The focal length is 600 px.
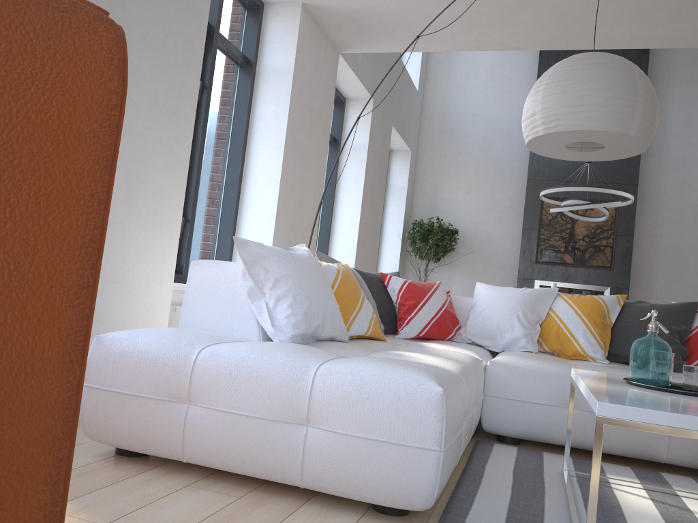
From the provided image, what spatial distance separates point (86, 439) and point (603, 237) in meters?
7.82

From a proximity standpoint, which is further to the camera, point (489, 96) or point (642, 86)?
point (489, 96)

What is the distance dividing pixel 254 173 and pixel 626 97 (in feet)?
10.1

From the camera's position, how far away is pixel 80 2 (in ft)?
1.20

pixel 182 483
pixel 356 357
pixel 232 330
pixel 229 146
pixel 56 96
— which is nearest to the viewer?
pixel 56 96

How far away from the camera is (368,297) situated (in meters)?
3.33

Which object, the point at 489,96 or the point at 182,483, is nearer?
the point at 182,483

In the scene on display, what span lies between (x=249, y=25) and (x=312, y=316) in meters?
3.45

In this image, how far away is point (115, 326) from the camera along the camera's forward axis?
3.11 meters

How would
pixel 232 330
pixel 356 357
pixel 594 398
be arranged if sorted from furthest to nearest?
pixel 232 330 > pixel 356 357 > pixel 594 398

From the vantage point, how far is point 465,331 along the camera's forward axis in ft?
12.1

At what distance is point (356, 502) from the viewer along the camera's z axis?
188 cm

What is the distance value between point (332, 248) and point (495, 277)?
324cm

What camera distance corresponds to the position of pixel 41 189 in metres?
0.34

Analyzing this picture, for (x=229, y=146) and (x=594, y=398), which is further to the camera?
(x=229, y=146)

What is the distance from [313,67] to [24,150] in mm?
5255

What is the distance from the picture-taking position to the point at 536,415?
114 inches

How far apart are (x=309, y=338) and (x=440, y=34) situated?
3717 millimetres

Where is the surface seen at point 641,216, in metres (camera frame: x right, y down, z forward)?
(4.21, -0.65, 8.71)

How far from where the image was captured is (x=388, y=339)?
3251mm

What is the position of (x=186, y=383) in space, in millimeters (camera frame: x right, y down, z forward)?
(-523, 392, 1946)

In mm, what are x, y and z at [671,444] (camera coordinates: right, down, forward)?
(1448, 821, 2712)

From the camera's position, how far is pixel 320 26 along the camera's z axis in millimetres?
5376
